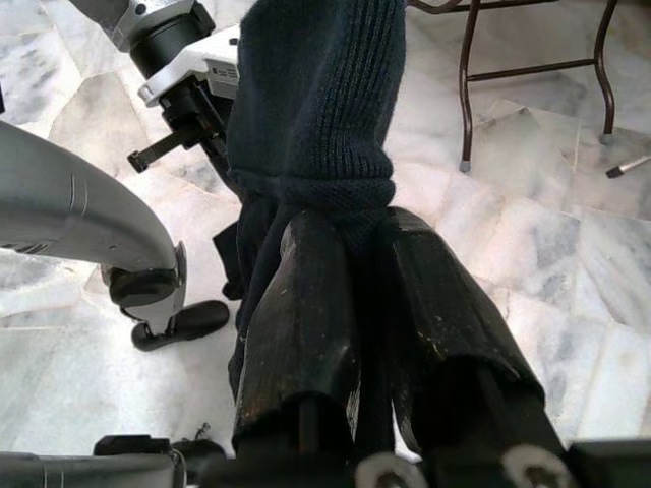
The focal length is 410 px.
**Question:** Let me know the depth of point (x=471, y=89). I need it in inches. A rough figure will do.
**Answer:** ~45 inches

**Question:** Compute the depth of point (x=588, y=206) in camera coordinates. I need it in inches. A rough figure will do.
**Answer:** ~40 inches

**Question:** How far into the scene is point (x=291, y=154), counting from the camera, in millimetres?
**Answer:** ~91 millimetres

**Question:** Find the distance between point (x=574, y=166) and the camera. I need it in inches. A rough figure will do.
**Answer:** ~42 inches

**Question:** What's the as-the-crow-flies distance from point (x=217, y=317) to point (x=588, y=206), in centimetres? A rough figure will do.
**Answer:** ~93 centimetres

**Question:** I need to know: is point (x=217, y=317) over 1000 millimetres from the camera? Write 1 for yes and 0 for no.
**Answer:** 0

